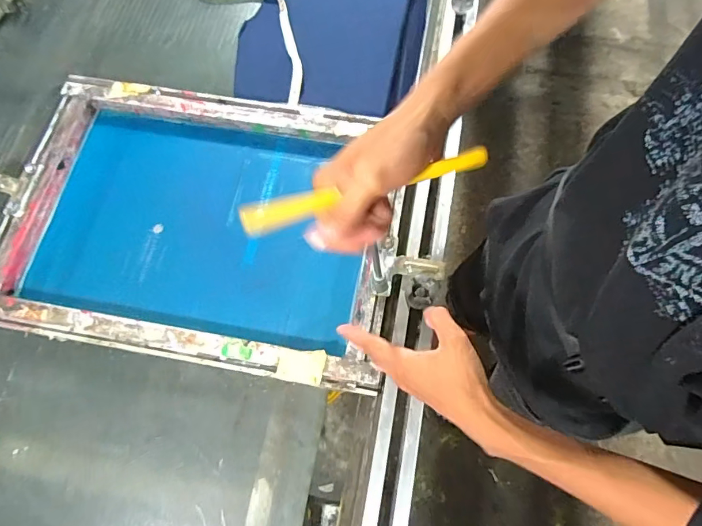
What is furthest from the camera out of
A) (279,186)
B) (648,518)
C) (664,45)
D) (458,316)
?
(664,45)

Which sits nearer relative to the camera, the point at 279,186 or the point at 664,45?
the point at 279,186

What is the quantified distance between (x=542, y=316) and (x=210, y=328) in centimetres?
41.7

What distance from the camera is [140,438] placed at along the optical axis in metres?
0.569

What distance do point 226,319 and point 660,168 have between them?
513mm

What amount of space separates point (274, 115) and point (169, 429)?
0.455 metres

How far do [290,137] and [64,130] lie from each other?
1.096ft

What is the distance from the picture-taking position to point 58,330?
59.9cm

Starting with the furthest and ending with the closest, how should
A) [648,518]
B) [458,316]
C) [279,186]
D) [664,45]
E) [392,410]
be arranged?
[664,45] → [458,316] → [279,186] → [392,410] → [648,518]

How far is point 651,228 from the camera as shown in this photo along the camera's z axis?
0.923ft

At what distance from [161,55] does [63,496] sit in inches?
25.73

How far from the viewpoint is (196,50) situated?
2.485 ft

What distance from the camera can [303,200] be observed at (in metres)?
0.320

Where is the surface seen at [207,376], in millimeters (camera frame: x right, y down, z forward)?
(-183, 146, 583)

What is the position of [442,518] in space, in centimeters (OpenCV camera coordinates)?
(25.3, 70.3, 122.3)

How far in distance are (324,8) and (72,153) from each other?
51.8cm

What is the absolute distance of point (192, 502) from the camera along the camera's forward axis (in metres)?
0.543

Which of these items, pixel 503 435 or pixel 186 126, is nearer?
pixel 503 435

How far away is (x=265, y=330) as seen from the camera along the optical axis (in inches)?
23.79

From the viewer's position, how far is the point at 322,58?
2.898ft

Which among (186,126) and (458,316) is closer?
(186,126)

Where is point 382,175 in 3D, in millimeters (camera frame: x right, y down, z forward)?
(21, -57, 293)

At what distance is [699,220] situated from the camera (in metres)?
0.257
